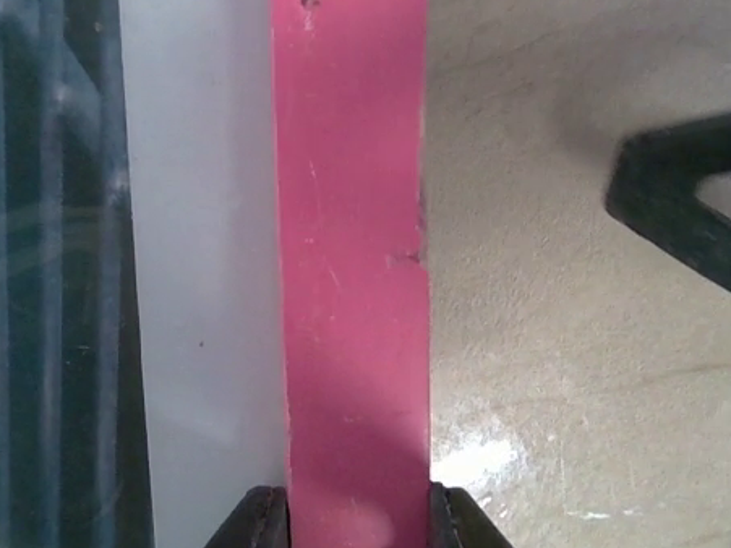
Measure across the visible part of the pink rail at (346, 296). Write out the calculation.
Physical span: about 1.9 cm
Endpoints: (282, 297), (428, 295)
Span in the image = sqrt((428 - 282)^2 + (297 - 295)^2) = 146 px
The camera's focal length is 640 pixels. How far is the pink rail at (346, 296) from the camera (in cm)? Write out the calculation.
Depth = focal length * physical span / span in the image = 640 * 1.9 / 146 = 8.3 cm
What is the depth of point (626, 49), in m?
0.131
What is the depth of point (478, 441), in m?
0.134
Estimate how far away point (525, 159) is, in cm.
12.9
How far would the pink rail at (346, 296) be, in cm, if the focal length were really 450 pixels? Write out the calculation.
Depth = focal length * physical span / span in the image = 450 * 1.9 / 146 = 5.9 cm
